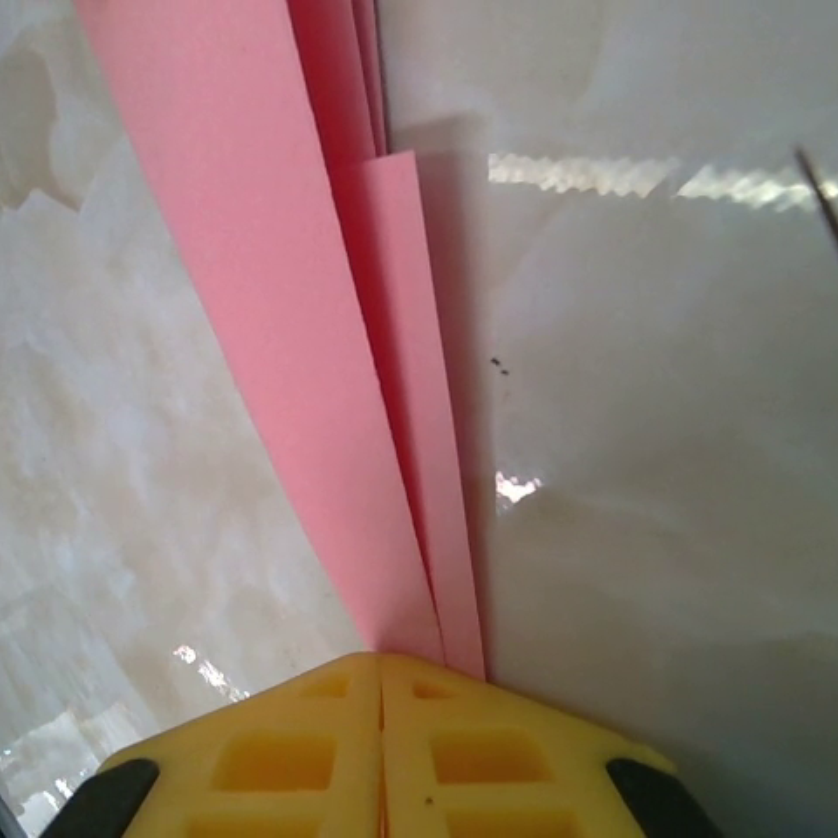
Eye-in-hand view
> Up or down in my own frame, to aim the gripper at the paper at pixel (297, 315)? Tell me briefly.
Move up.
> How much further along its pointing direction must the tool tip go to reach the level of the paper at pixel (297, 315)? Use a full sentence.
In the gripper's forward direction, the gap from the tips to the paper at pixel (297, 315) measures 13 millimetres.
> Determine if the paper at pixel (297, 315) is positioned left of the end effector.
yes
